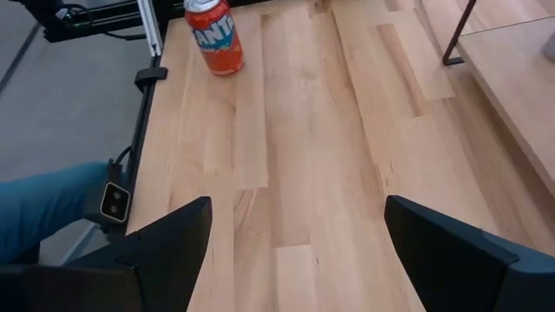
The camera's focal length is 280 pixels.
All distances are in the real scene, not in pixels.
Q1. What is the direct line distance between point (420, 85) and point (258, 116)?
A1. 24 cm

Q2. Check if point (118, 122) is closer to camera than point (258, 116).
A2. no

Q3. What distance is point (374, 245) from the camera at?
A3. 32 cm

Q4. Is the distance from the camera to point (185, 288) greater than the distance to point (104, 96)?
A4. no

Q5. What's the distance from my viewpoint to point (420, 85)?
A5. 41 cm

